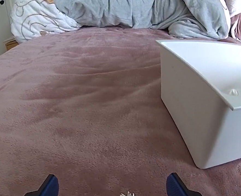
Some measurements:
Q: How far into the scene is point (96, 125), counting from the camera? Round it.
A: 22cm, roughly.
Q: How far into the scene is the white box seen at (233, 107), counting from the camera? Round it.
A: 10cm, roughly.
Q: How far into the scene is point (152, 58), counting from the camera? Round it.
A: 44cm, roughly.
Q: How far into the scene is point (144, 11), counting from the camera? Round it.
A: 74cm, roughly.
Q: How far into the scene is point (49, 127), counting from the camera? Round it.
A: 21cm, roughly.
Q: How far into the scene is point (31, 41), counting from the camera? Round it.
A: 62cm, roughly.
